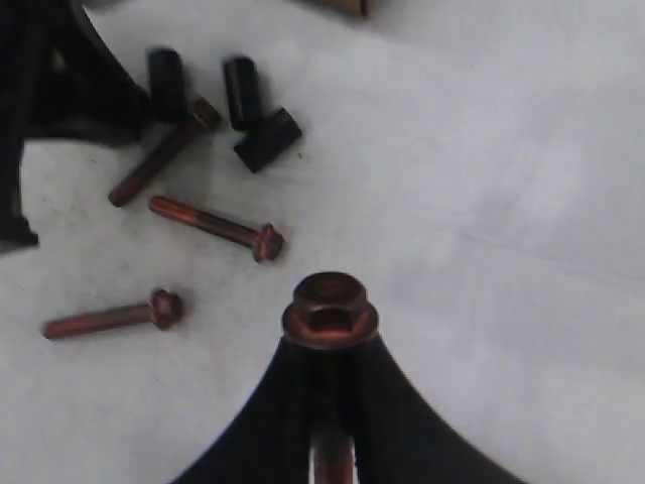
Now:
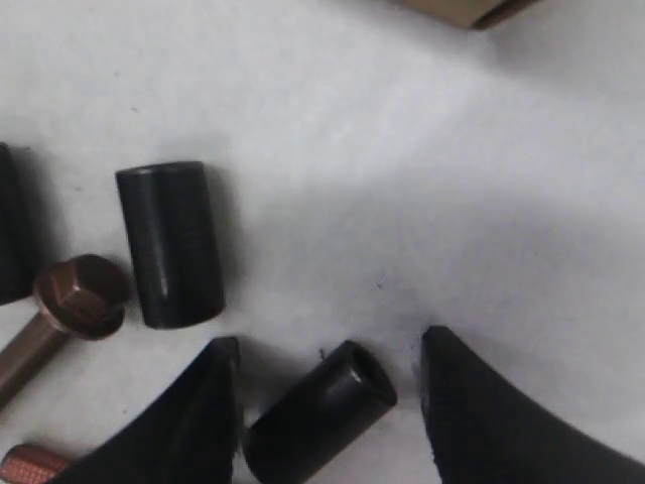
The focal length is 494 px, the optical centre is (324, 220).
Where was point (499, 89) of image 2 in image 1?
[374, 50]
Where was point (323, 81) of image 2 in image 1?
[306, 47]
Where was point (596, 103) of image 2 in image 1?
[413, 55]
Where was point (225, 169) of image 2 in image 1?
[266, 79]
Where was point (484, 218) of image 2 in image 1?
[370, 99]
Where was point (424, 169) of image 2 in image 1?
[345, 80]
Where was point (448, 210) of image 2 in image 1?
[355, 96]
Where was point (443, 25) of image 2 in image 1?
[352, 28]
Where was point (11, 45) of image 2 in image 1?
[193, 34]
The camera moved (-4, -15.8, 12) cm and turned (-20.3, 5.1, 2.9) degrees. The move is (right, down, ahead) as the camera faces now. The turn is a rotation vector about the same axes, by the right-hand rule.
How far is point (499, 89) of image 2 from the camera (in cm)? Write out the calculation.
Same point in image 1: (374, 50)
Lens distortion: small
With the camera's turn undone = (374, 50) rotated by (20.3, -5.1, -2.9) degrees = (320, -184)
Parallax in y = -184 − 89 = -273 px
Pixels from centre = -184 − 220 = -404 px
Depth = (focal length × move down − pixels from centre × move ahead) ÷ parallax = (494 × (-15.8) − (-404) × 12) ÷ (-273) = (-7805.2 − (-4848)) ÷ (-273) = -2957.2 ÷ (-273) = 10.8 cm
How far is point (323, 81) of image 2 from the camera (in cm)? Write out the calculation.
Same point in image 1: (306, 47)
Lens distortion: small
With the camera's turn undone = (306, 47) rotated by (20.3, -5.1, -2.9) degrees = (236, -189)
Parallax in y = -189 − 81 = -270 px
Pixels from centre = -189 − 220 = -409 px
Depth = (focal length × move down − pixels from centre × move ahead) ÷ parallax = (494 × (-15.8) − (-409) × 12) ÷ (-270) = (-7805.2 − (-4908)) ÷ (-270) = -2897.2 ÷ (-270) = 10.7 cm
